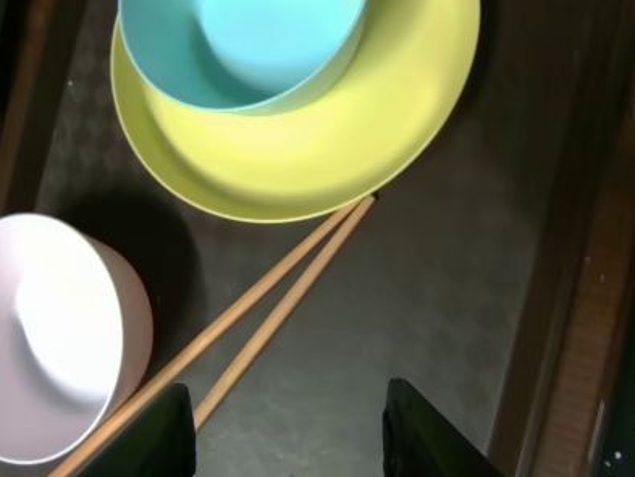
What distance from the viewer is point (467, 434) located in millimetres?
235

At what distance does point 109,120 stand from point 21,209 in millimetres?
78

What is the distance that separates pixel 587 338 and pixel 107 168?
0.255 metres

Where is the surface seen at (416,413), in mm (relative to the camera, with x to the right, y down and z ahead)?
(15, 27, 81)

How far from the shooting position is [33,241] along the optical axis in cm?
26.4

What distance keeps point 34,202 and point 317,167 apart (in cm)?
17.6

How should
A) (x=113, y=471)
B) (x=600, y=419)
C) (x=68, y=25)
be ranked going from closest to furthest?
(x=113, y=471)
(x=600, y=419)
(x=68, y=25)

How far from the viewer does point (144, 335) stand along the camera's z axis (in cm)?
26.0

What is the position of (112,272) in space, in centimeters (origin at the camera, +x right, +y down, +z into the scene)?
(-9.4, 1.6, 23.4)

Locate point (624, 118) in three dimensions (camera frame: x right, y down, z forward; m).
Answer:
(0.128, -0.050, 0.228)

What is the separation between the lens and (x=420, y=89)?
24.4cm

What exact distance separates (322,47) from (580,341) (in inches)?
7.02

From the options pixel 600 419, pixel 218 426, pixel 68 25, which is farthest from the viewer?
pixel 68 25

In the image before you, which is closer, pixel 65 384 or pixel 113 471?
pixel 113 471

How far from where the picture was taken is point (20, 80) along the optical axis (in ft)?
1.022

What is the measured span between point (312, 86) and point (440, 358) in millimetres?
133

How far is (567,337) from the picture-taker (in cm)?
22.8

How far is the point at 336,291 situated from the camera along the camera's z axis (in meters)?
0.254

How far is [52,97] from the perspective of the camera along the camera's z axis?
0.999 feet

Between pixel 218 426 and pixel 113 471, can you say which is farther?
pixel 218 426

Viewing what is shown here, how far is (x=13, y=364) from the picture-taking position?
0.282m

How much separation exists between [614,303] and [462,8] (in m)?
0.141

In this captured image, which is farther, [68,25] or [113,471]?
[68,25]
